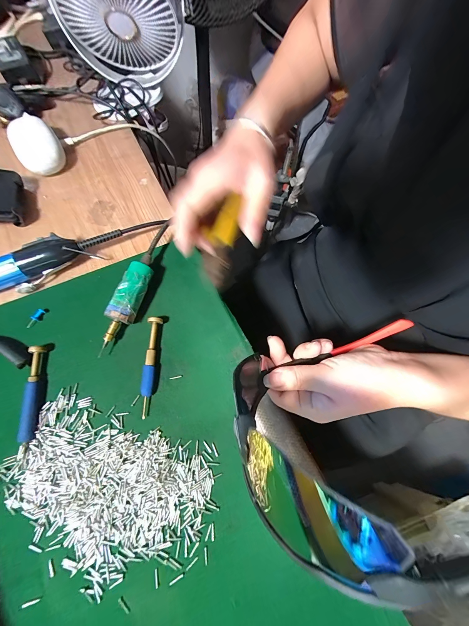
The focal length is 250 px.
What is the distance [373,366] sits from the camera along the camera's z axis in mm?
189

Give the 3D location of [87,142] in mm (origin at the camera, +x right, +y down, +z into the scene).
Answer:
(-217, -252, 367)

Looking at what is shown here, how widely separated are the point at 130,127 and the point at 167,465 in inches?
18.19

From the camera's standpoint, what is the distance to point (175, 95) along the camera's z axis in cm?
101.9

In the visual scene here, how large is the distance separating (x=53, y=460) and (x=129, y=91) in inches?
20.34

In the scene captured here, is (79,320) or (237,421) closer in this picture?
(237,421)

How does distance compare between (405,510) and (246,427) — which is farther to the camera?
(405,510)

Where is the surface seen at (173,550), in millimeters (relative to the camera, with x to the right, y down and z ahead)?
(-51, 197, 206)

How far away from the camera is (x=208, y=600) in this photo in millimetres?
196

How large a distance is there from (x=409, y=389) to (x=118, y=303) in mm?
266

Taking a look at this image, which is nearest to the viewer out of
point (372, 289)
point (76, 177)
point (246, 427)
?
point (246, 427)

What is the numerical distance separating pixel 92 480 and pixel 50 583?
7.3 centimetres

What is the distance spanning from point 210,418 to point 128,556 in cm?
12.2

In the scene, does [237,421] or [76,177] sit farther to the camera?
[76,177]

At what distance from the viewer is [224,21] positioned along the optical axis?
2.212ft

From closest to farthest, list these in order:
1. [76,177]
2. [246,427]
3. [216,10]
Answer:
[246,427] → [76,177] → [216,10]

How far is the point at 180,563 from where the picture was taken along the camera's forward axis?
204 mm

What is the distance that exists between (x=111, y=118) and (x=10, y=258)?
0.27 m

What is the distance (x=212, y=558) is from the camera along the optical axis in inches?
8.07

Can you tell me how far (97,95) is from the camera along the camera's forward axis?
387 millimetres

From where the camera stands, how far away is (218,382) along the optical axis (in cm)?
25.2

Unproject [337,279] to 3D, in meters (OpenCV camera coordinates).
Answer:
(0.144, -0.047, 0.348)

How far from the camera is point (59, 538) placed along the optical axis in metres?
0.21
